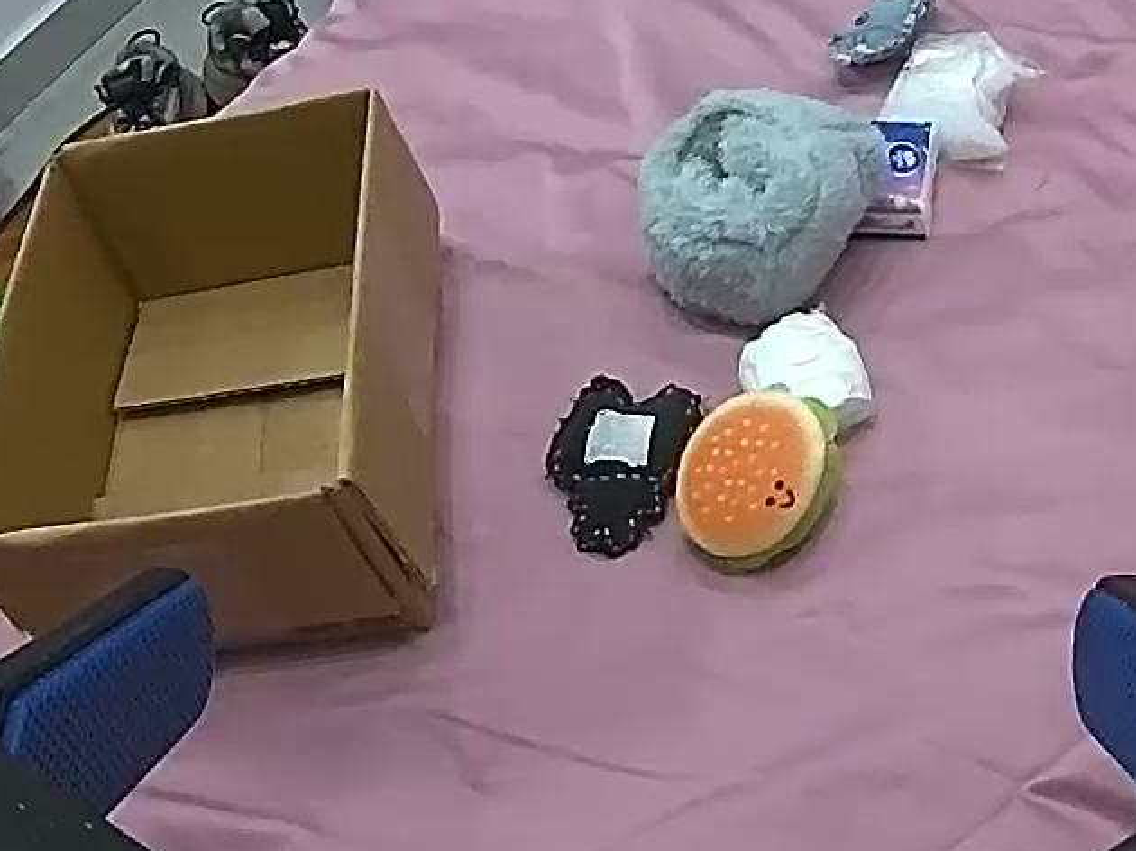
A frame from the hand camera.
is the fluffy blue-grey plush at (x=754, y=204) down or up from the empty open cardboard box at (x=222, y=384) in the frame -> up
The fluffy blue-grey plush at (x=754, y=204) doesn't move. Which way, right or left, does the white bag at (x=952, y=92) need to travel in the image to reach it? -> left
To reach the fluffy blue-grey plush at (x=754, y=204), which vertical direction in the picture must the burger plush at (x=758, y=480) travel? -> up
Tell me whether the white bag at (x=952, y=92) needs to go down or up in the image to reach the empty open cardboard box at (x=222, y=384). -> down
